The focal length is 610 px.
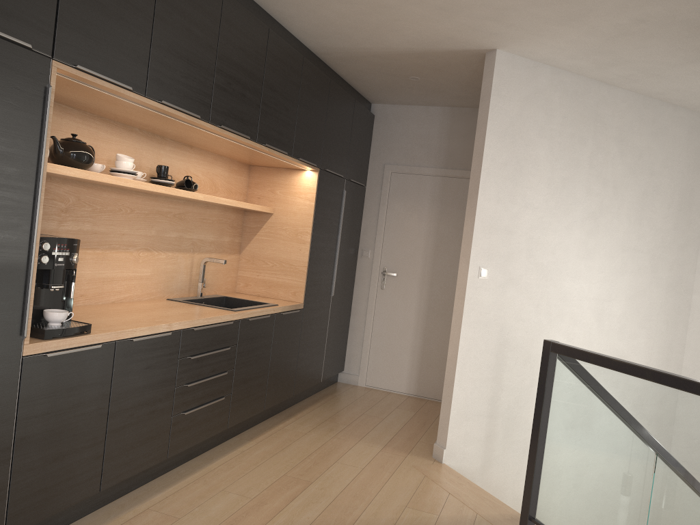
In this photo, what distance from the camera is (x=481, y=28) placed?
140 inches

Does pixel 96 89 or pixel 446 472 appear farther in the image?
pixel 446 472

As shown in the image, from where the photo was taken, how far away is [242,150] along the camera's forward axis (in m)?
3.94

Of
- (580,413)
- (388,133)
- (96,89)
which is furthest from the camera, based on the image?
(388,133)

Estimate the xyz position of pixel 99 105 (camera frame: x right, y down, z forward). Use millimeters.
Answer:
(-1206, -755, 2918)

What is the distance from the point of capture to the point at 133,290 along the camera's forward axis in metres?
3.69

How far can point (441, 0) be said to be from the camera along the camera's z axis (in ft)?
10.6

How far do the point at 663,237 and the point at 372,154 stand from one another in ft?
8.57

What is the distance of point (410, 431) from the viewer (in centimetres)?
459

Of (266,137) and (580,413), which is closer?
(580,413)

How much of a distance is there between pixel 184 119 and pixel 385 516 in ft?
7.36

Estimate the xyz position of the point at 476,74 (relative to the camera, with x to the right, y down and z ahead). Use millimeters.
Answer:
(935, -1384, 4471)

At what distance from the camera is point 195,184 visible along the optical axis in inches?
151

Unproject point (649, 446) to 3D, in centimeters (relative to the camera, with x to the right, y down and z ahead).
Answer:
(122, 75, 247)

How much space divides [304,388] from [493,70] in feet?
9.22

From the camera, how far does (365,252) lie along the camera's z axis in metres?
5.81

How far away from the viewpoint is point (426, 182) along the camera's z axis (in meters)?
5.63

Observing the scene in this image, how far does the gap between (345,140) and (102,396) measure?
312 centimetres

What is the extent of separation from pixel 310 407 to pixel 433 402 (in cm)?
125

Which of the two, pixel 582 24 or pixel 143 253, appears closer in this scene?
pixel 582 24

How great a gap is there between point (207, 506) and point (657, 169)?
3.94 meters

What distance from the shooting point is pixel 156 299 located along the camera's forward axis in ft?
12.8

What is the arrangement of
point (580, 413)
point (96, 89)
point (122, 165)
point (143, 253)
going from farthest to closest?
point (143, 253)
point (122, 165)
point (580, 413)
point (96, 89)
